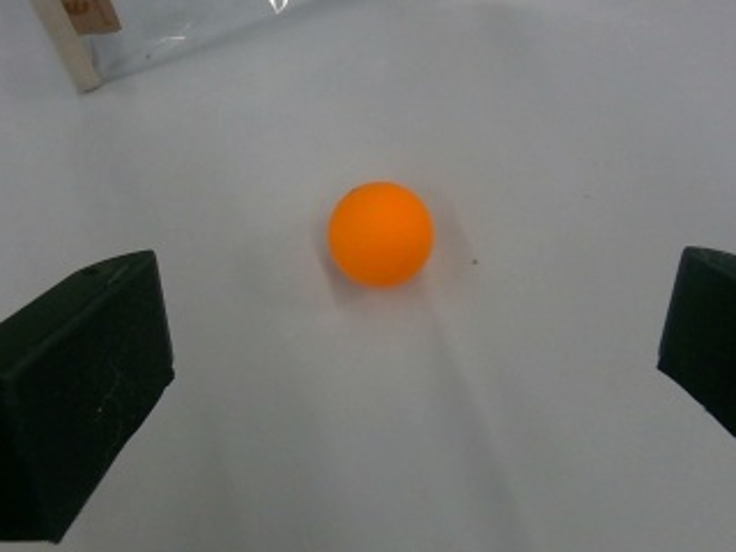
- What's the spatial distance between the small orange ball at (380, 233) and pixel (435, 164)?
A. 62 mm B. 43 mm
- A
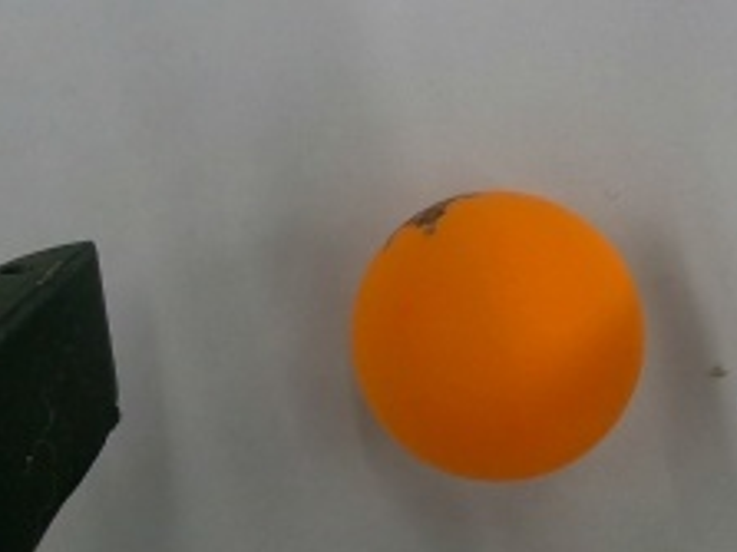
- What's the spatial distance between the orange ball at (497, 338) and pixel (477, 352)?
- 3 mm
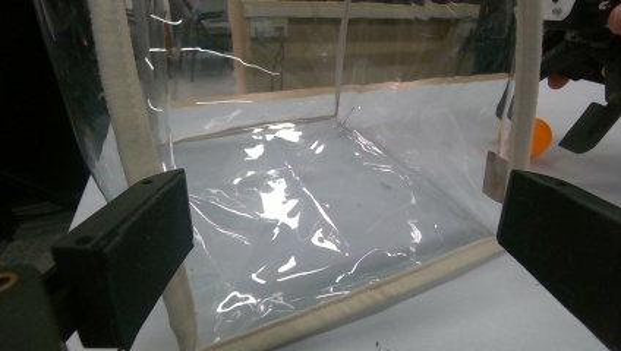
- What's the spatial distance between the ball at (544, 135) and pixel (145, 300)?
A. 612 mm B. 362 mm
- B
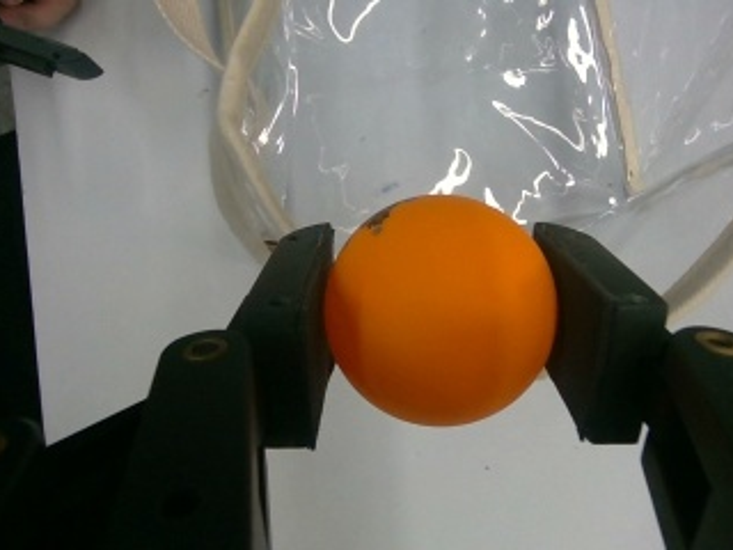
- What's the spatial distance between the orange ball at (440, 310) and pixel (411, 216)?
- 21 mm
